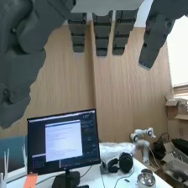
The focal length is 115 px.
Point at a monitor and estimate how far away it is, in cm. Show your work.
Position in the image: (65, 140)
Edges: (28, 147), (98, 137)
Size in pixels = √((98 − 28)² + (147 − 137)²) = 71 px
True size ≈ 53.2 cm
Distance from the camera = focal length × true size / size in pixels = 115 × 53.2 / 71 = 86.2 cm
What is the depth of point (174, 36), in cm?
307.5
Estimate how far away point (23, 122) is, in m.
2.233
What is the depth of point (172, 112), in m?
3.000
